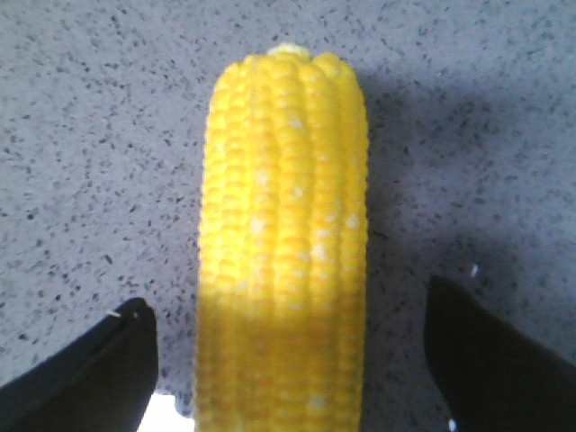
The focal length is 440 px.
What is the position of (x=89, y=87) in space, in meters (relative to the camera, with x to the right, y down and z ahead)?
(-0.075, -0.045, 0.172)

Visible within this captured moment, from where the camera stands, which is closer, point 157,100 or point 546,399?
point 546,399

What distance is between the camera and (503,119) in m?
0.168

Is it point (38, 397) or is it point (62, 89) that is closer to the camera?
point (38, 397)

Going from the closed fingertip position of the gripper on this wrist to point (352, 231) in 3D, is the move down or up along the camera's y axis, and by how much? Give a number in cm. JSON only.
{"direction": "up", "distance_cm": 2.5}

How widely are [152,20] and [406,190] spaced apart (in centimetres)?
11.9

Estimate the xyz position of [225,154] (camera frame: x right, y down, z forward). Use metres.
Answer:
(-0.017, -0.014, 0.123)

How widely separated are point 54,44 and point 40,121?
0.032 metres

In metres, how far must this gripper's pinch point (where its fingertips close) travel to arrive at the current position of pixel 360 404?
0.028

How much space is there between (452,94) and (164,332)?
0.451 feet

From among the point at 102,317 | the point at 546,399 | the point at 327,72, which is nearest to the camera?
the point at 546,399

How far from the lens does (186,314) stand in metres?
0.157

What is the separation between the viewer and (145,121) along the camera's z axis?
170 mm

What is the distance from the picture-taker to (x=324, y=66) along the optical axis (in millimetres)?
124

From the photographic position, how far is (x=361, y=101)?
12.8cm

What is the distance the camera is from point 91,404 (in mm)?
82

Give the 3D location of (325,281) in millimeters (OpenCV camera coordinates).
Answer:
(10, 20, 114)

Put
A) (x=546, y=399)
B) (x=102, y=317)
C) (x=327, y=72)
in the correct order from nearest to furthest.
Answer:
(x=546, y=399) < (x=327, y=72) < (x=102, y=317)

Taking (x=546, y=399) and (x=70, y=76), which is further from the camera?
(x=70, y=76)

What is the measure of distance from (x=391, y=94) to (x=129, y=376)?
0.431 feet

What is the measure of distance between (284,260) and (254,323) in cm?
1.8

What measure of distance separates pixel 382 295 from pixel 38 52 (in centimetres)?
16.1

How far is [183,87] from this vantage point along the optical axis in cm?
17.2

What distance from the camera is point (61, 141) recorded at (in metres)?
0.169

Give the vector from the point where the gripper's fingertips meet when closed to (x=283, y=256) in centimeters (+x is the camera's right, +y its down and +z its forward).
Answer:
(-0.4, -1.9, -0.3)

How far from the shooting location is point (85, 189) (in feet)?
0.543

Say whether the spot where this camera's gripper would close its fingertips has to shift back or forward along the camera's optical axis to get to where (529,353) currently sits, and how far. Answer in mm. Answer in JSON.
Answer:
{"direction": "back", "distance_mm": 35}
